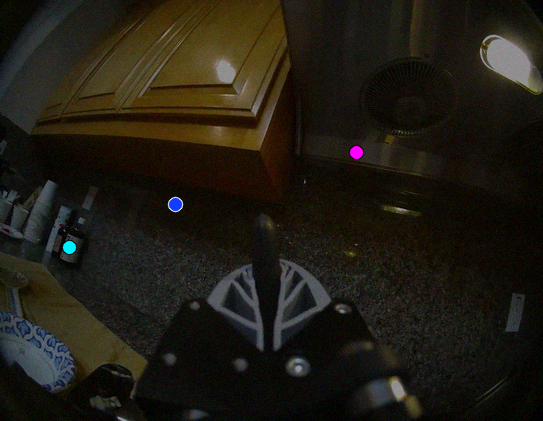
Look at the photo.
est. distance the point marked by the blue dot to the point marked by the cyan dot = 470 millimeters.
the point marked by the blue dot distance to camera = 712 millimeters.
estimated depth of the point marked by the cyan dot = 664 millimeters.
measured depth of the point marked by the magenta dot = 558 millimeters.
